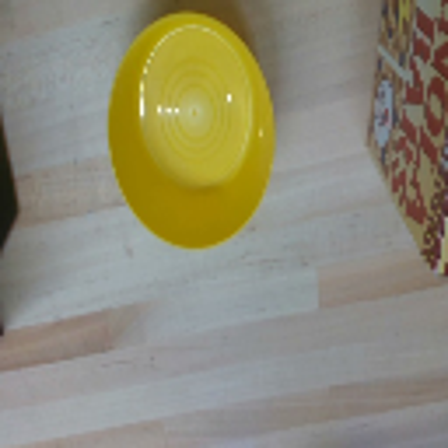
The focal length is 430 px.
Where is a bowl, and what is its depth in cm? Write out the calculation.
Position in the image: (190, 127)
Opposite edges: (110, 131), (274, 131)
Apparent size = 274 - 110 = 164 px
Physical size ~ 12.0 cm
Depth = focal length * physical size / apparent size = 430 * 12.0 / 164 = 31.5 cm
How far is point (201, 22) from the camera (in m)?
0.30
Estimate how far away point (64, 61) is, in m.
0.32
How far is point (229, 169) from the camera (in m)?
0.35
